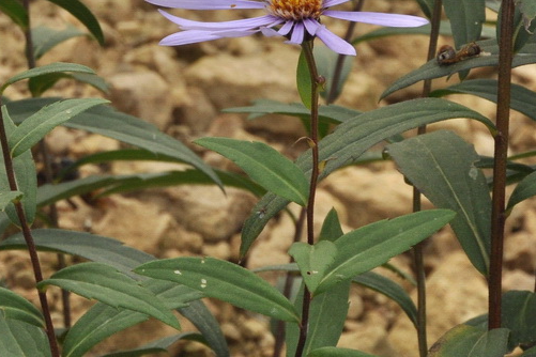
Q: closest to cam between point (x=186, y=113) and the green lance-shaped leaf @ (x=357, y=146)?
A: the green lance-shaped leaf @ (x=357, y=146)
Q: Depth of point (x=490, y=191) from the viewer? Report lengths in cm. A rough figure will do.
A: around 31 centimetres
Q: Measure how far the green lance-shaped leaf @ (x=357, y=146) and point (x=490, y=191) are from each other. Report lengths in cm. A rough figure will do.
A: around 4 centimetres
